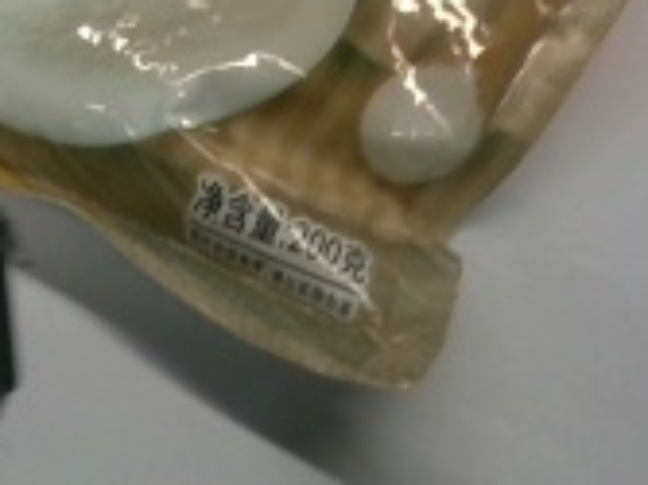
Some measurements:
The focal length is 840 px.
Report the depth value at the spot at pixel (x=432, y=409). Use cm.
15.1
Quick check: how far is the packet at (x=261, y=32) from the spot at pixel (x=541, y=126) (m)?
0.057
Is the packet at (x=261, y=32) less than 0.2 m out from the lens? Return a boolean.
True
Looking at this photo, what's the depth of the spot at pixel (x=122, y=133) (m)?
0.142
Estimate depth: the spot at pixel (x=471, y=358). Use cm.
15.6
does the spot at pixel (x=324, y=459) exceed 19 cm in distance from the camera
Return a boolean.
False
